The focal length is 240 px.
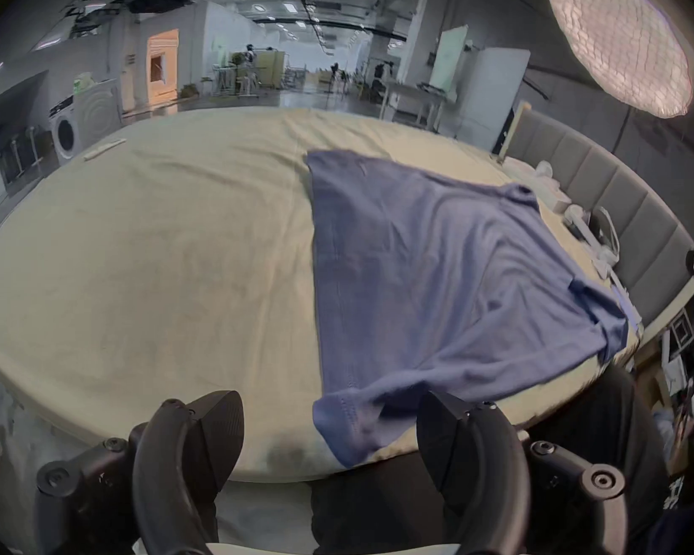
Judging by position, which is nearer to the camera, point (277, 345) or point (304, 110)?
point (277, 345)

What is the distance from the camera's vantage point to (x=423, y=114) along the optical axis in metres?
3.947

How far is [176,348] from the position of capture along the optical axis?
5.16 inches

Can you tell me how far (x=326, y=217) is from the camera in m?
0.263

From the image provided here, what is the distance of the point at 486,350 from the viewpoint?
17.9 cm

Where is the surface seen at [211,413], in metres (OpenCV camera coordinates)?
(-0.051, 0.051, 0.071)

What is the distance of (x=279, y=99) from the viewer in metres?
3.862

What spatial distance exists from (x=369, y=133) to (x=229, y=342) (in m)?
0.688

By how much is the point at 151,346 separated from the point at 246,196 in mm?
209

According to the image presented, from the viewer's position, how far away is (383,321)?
18.3cm

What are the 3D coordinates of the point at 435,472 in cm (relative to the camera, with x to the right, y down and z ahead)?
(3.7, 7.8, 7.1)

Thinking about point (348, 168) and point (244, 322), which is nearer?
point (244, 322)

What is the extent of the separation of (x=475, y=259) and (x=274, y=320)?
0.241 meters

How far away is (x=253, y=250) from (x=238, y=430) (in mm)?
158

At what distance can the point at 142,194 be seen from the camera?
0.247 meters

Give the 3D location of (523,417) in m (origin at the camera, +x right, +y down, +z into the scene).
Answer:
(0.152, 0.115, 0.143)

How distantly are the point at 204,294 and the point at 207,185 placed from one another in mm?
199

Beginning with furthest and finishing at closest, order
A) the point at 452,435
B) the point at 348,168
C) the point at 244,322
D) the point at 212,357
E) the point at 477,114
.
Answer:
the point at 477,114
the point at 348,168
the point at 244,322
the point at 212,357
the point at 452,435

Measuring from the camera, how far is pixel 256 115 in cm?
64.0

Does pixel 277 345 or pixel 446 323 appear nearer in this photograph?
pixel 277 345

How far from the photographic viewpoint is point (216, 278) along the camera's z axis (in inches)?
7.02

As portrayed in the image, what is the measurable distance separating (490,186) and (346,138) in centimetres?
36.8

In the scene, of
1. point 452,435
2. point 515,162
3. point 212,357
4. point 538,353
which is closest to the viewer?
point 452,435
